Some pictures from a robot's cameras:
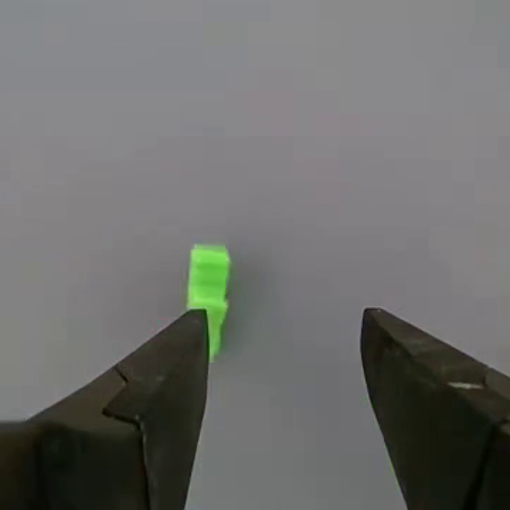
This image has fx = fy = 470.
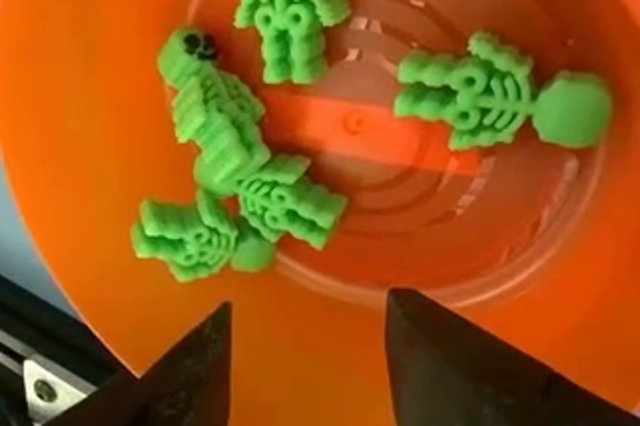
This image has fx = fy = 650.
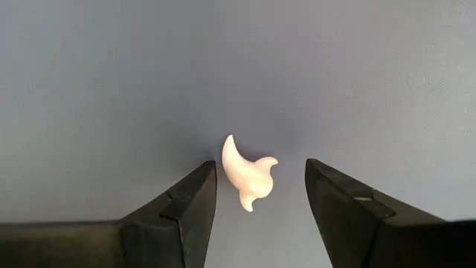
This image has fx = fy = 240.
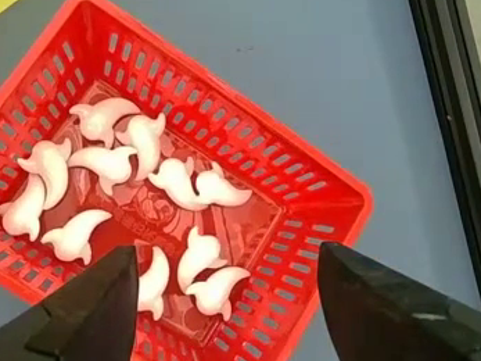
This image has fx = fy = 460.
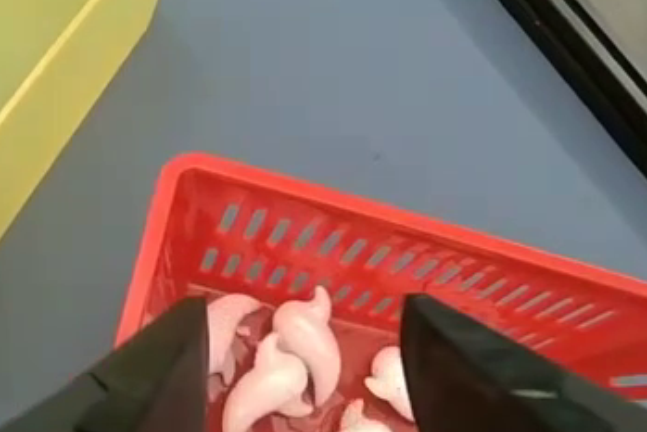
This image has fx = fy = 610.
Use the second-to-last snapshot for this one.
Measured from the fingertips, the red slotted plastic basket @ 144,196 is 12.5 cm away.
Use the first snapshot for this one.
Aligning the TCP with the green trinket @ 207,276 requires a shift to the left.
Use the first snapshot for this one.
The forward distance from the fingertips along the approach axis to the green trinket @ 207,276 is 2.6 cm.
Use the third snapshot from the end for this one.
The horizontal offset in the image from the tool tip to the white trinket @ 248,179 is 0.6 cm left.
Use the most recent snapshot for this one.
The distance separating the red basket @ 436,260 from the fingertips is 6.7 cm.
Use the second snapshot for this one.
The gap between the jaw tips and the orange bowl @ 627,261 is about 5.4 cm.
